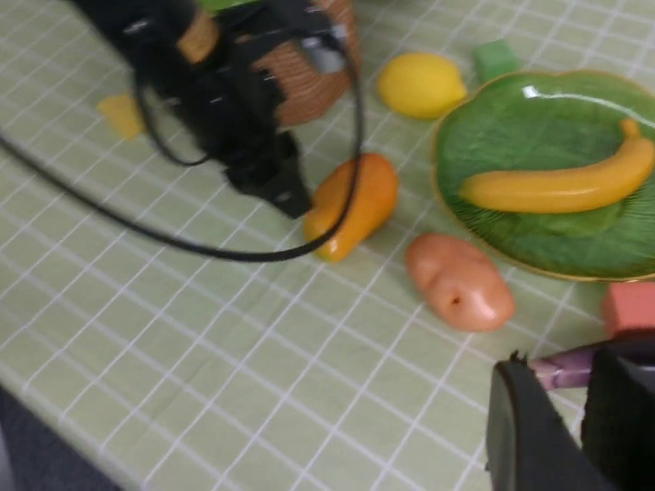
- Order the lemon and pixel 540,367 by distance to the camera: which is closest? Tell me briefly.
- In the depth comparison of the lemon and pixel 540,367, the closer one is pixel 540,367.
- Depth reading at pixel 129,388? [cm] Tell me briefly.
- From where the picture was taken, pixel 129,388 is about 51.7 cm away.
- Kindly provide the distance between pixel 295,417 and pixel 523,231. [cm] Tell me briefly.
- Between pixel 295,417 and pixel 523,231, the distance is 26.1 cm.
